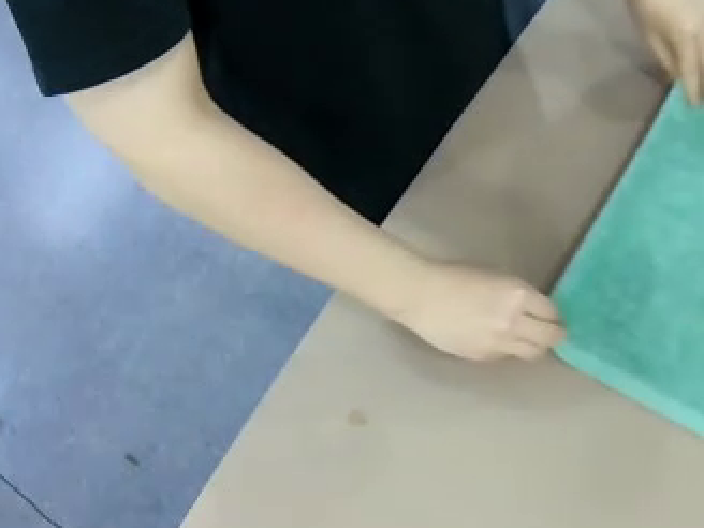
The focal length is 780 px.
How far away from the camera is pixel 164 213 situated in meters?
2.130

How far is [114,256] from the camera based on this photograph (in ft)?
6.996

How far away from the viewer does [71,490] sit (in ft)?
6.212

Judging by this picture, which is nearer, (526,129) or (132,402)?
(526,129)

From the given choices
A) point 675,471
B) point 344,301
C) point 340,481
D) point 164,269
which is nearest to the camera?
point 675,471

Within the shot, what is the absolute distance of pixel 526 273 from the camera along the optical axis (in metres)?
0.780

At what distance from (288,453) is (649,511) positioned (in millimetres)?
364

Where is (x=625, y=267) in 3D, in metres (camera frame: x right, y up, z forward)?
(0.271, 0.000, 0.744)

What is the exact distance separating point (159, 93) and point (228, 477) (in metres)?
0.408

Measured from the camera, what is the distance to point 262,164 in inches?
25.11

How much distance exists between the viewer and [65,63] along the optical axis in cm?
55.4

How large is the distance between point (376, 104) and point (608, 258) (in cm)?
28.5

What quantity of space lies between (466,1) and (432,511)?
20.70 inches

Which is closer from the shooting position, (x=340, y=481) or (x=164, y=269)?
(x=340, y=481)

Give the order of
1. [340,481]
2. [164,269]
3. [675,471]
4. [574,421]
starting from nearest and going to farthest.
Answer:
[675,471]
[574,421]
[340,481]
[164,269]

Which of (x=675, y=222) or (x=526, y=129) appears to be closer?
(x=675, y=222)

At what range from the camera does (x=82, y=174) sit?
7.562 feet

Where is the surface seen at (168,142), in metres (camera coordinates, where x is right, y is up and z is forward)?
(-0.147, 0.098, 0.608)

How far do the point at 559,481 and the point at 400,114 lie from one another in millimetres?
417

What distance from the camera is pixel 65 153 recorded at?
2.376m

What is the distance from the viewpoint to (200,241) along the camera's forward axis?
6.730 feet

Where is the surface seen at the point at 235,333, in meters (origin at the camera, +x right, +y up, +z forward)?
(-0.290, -0.167, 1.905)

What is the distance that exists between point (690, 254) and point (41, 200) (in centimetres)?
208.1
